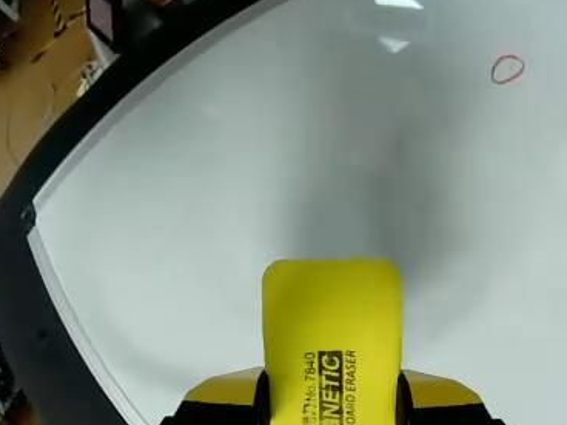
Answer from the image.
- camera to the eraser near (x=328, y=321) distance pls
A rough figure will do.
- 4 inches
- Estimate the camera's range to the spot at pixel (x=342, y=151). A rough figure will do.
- 7 inches
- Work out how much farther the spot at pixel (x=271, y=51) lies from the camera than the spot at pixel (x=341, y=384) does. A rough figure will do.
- 5 inches
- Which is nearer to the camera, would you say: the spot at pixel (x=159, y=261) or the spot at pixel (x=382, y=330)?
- the spot at pixel (x=382, y=330)
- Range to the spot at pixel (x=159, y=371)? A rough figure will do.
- 7 inches
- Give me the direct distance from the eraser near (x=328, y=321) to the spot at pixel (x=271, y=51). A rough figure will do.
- 7 inches
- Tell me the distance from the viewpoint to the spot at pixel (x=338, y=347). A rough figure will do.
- 4 inches
